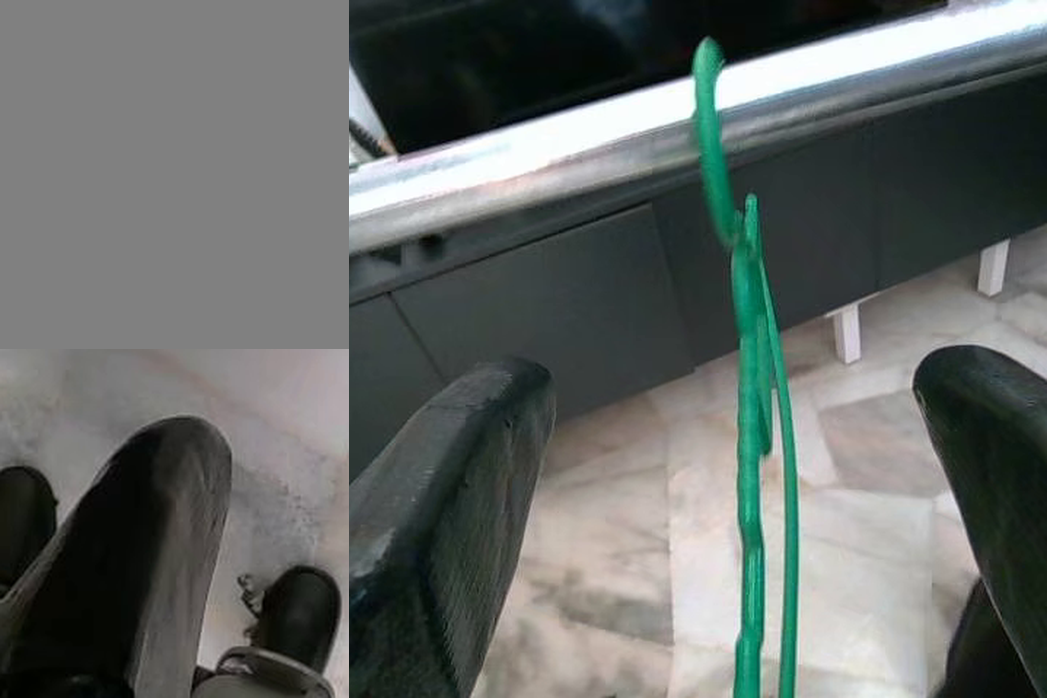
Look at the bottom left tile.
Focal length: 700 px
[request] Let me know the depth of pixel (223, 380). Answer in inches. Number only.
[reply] 25.4
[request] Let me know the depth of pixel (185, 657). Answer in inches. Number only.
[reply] 3.2
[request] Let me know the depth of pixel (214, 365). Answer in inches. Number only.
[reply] 25.4
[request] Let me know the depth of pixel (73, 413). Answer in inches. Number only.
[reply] 26.8
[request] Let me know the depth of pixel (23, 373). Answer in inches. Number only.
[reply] 27.1
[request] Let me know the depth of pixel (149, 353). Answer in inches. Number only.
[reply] 25.9
